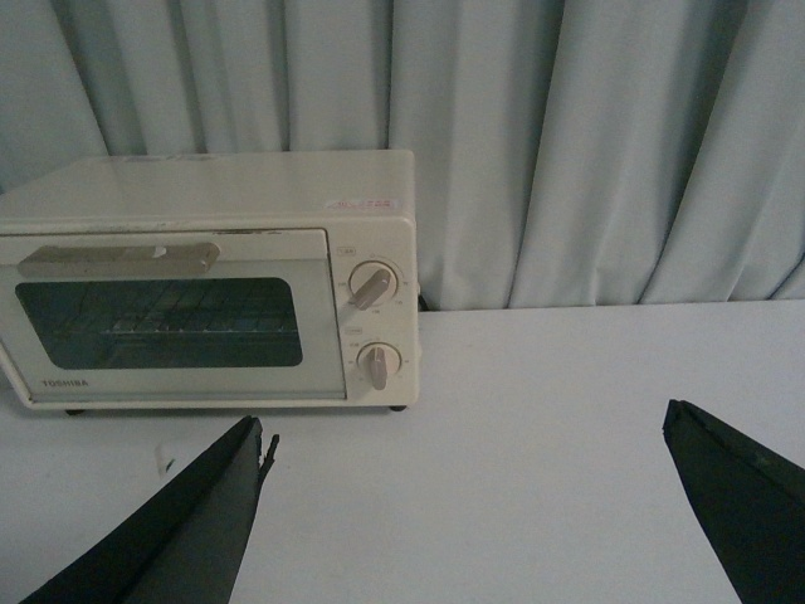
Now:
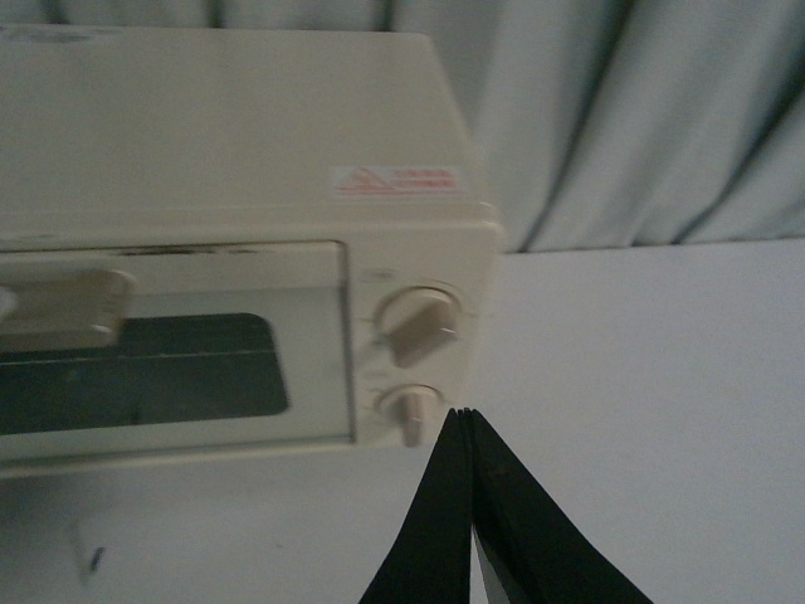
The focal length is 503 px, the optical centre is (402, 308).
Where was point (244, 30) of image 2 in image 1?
[303, 152]
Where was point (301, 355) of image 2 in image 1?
[307, 311]
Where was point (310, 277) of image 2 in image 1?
[309, 251]
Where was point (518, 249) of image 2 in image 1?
[503, 306]
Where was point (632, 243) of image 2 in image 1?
[597, 302]
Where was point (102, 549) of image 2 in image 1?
[174, 460]
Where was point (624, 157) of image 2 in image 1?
[562, 227]
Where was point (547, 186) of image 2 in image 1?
[512, 251]
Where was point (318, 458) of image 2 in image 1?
[324, 421]
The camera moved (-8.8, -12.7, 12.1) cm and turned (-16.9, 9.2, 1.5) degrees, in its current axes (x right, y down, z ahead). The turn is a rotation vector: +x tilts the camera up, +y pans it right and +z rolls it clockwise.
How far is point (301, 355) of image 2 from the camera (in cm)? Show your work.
Same point in image 1: (307, 311)
Lens distortion: small
With the camera's turn undone = (307, 311) rotated by (16.9, -9.2, -1.5) degrees = (211, 159)
Disparity in y = 159 - 355 = -196 px
Pixels from centre = 159 - 308 = -149 px
Depth = (focal length * move down - pixels from centre * move ahead) / disparity = (503 * (-12.7) - (-149) * 12.1) / (-196) = (-6388.1 - (-1802.9)) / (-196) = -4585.2 / (-196) = 23.4 cm
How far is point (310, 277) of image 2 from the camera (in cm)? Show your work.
Same point in image 1: (309, 251)
Lens distortion: small
With the camera's turn undone = (309, 251) rotated by (16.9, -9.2, -1.5) degrees = (206, 88)
Disparity in y = 88 - 277 = -189 px
Pixels from centre = 88 - 308 = -220 px
Depth = (focal length * move down - pixels from centre * move ahead) / disparity = (503 * (-12.7) - (-220) * 12.1) / (-189) = (-6388.1 - (-2662)) / (-189) = -3726.1 / (-189) = 19.7 cm
